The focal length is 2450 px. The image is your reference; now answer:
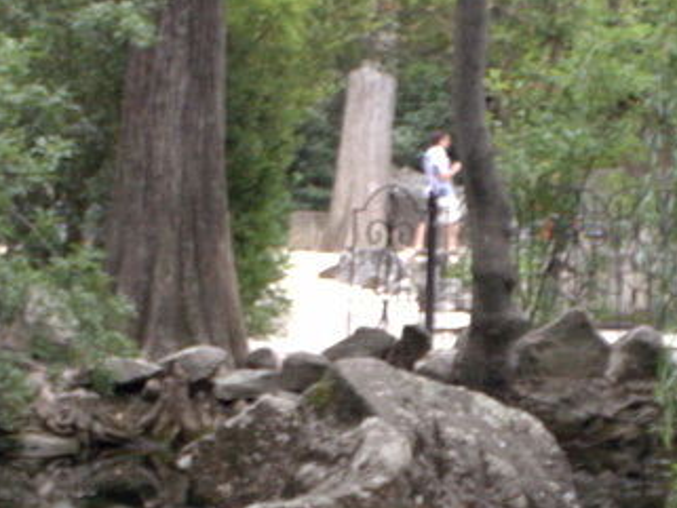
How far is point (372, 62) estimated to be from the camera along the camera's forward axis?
85.4 ft

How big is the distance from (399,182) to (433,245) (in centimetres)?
1187

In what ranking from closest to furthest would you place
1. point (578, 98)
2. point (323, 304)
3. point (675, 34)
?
point (675, 34), point (578, 98), point (323, 304)

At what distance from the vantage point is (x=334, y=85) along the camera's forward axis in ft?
62.2

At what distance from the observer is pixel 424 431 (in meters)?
8.39

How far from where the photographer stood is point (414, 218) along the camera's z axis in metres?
22.3

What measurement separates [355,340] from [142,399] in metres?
2.06

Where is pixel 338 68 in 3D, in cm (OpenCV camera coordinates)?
(2, -175, 2322)

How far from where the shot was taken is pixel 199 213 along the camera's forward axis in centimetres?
1404

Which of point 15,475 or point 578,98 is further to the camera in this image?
point 578,98

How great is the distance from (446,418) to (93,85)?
8.69 metres

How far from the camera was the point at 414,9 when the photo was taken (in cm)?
2609

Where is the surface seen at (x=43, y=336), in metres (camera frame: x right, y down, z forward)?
(-1.39, 0.39, 11.72)

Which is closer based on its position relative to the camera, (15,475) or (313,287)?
(15,475)

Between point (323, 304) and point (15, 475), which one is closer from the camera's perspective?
point (15, 475)

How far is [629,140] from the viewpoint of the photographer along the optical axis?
650 inches

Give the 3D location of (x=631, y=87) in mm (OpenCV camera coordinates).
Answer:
(1909, -1080, 15857)

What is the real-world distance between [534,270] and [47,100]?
14.8ft

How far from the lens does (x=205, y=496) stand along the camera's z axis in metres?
9.74

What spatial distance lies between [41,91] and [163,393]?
193 cm

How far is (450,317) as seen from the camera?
17.3 m

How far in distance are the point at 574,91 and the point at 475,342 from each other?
3617 millimetres

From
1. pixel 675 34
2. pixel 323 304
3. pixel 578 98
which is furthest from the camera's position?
pixel 323 304
